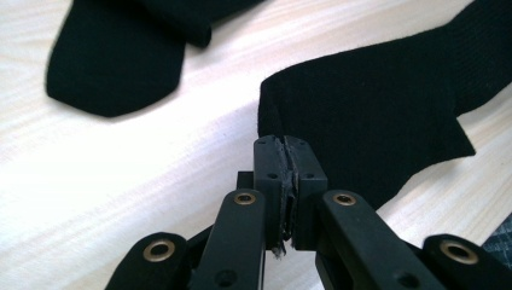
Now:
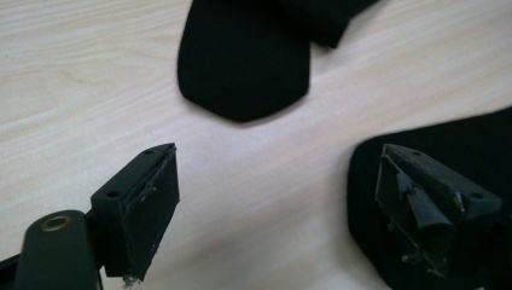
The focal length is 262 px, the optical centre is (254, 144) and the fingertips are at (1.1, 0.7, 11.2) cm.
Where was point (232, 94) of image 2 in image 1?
[99, 91]
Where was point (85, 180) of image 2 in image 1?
out of view
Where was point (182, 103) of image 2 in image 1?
[50, 102]
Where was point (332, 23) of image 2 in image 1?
[194, 25]
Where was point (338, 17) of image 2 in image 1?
[198, 19]
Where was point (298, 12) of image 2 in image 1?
[163, 16]
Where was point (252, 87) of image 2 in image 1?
[121, 85]
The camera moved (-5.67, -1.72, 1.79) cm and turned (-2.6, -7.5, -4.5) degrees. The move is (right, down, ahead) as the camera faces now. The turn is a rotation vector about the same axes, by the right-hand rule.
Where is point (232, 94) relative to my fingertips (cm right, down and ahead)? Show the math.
Match in image 1: (99, 91)
Lens distortion: small
With the camera's turn undone = (99, 91) rotated by (2.6, 7.5, 4.5) degrees = (146, 72)
Parallax in x = 146 - 232 = -86 px
Pixels from centre = 146 - 254 = -108 px
Depth = (focal length * move right - pixels from centre * move ahead) / parallax = (262 * (-5.67) - (-108) * 1.79) / (-86) = (-1485.54 - (-193.32)) / (-86) = -1292.22 / (-86) = 15.0 cm
Right of the camera = (x - centre x) * depth / focal length = (232 - 254) * 15.0 / 262 = -1.3 cm
Down from the camera = (y - centre y) * depth / focal length = (94 - 144) * 15.0 / 262 = -2.9 cm
From the fingertips = (right, down, depth) - fingertips = (-1.3, -2.9, 15.0) - (1.1, 0.7, 11.2) = (-2.4, -3.6, 3.8) cm
Between the fingers? no
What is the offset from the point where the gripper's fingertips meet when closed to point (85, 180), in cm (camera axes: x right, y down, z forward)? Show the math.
Match in image 1: out of view, so can't triangulate
Depth: about 12.7 cm
Right of the camera = (x - centre x) * depth / focal length = (85 - 254) * 12.7 / 262 = -8.2 cm
Down from the camera = (y - centre y) * depth / focal length = (180 - 144) * 12.7 / 262 = 1.7 cm
From the fingertips = (right, down, depth) - fingertips = (-8.2, 1.7, 12.7) - (1.1, 0.7, 11.2) = (-9.3, 1.0, 1.5) cm
Between the fingers? no
